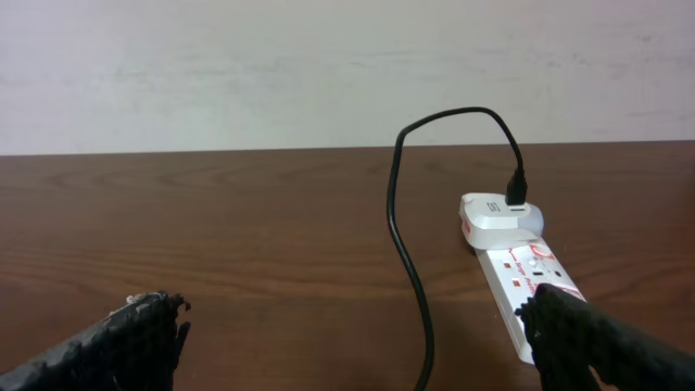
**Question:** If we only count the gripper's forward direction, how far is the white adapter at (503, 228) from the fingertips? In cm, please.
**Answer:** 21.3 centimeters

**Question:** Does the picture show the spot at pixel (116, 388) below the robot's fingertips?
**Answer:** yes

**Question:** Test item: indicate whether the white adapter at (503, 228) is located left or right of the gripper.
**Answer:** right

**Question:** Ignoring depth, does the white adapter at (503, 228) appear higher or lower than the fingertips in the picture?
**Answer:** higher

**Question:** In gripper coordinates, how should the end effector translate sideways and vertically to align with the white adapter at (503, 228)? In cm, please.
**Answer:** right: 14.6 centimeters / down: 9.4 centimeters

